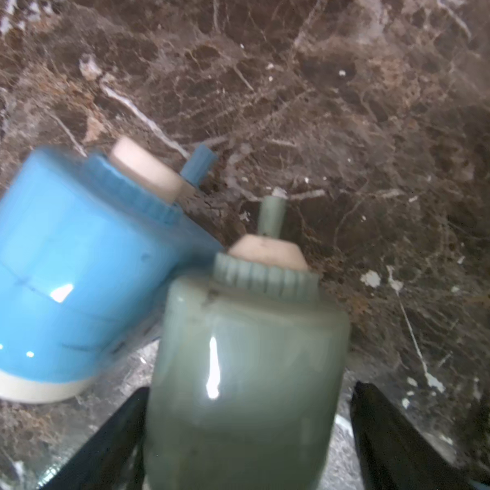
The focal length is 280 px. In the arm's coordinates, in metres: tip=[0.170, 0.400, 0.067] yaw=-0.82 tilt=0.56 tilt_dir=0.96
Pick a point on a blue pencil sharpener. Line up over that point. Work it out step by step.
Blue pencil sharpener: pixel (57, 275)
Where the gripper would land: (270, 352)
Gap right in the picture ≈ -0.050 m
Gap up in the picture ≈ 0.041 m
Picture right, in the arm's axes = (cos(yaw), sin(yaw)) = (cos(-0.82), sin(-0.82)) = (0.682, -0.731)
Picture up, in the arm's axes = (-sin(yaw), cos(yaw)) = (0.731, 0.682)
Move = gap right * picture right + gap up * picture up = -0.050 * (0.682, -0.731) + 0.041 * (0.731, 0.682) = (-0.004, 0.065) m
Goal = tip + move = (0.170, 0.400) + (-0.004, 0.065) = (0.166, 0.465) m
Distance to move = sqrt((-0.004)^2 + 0.065^2) = 0.065 m
Lined up to begin with (within 0.02 m)? 0.065 >= 0.02, so no
